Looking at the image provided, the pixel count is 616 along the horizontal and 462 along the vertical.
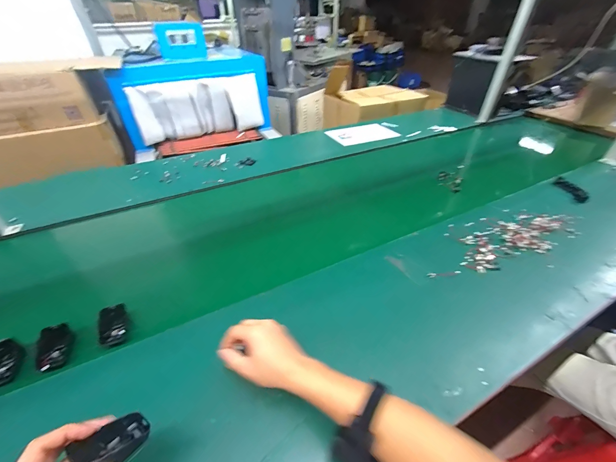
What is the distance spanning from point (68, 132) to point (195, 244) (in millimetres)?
920

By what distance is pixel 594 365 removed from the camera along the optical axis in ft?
2.302

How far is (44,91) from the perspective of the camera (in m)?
1.080

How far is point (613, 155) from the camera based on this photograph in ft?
3.632

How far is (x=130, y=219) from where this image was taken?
0.812 metres

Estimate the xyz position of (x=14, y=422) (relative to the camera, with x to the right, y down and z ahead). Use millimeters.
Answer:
(-420, 274, 389)

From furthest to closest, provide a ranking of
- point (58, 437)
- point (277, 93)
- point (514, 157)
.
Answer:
point (277, 93) → point (514, 157) → point (58, 437)

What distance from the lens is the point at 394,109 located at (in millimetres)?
1606

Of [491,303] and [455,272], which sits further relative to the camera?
[455,272]

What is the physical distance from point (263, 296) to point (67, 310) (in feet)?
1.515

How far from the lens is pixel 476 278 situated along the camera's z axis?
61.3 cm

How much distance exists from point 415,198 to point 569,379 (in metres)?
0.650

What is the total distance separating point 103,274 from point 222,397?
458 millimetres

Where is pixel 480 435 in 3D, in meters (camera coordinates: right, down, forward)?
(0.882, 1.045, 1.389)

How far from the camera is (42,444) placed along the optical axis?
257 millimetres

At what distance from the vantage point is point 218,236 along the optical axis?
0.815 metres

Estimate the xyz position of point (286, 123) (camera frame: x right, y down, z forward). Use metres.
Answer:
(-0.199, -0.976, 2.471)

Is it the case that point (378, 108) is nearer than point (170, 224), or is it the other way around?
point (170, 224)

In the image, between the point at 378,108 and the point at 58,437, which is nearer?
the point at 58,437

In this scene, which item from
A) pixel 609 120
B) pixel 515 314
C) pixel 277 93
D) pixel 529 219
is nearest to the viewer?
pixel 515 314

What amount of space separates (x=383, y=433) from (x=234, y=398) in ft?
0.801

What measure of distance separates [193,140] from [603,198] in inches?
72.35

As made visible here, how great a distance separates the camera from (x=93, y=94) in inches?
51.62
